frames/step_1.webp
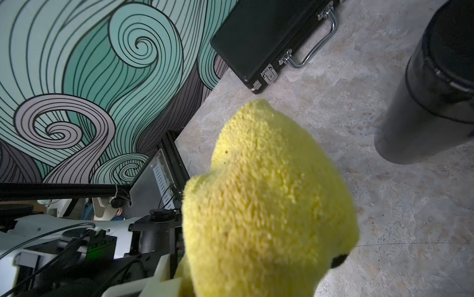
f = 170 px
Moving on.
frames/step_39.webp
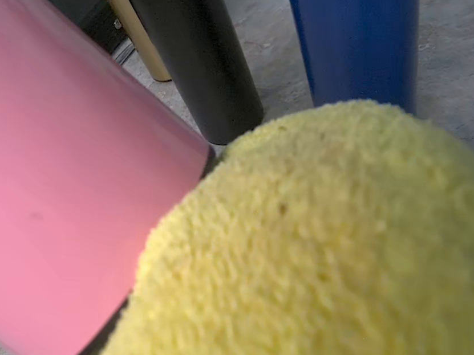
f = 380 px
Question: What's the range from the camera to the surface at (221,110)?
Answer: 13.8 inches

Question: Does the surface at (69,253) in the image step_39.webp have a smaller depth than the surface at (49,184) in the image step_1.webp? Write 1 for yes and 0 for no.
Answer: 1

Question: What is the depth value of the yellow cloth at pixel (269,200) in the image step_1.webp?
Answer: 2.1 inches

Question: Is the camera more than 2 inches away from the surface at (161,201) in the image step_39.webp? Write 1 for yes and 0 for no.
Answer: 1

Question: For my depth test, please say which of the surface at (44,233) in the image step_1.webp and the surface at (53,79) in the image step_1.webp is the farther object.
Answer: The surface at (53,79) in the image step_1.webp

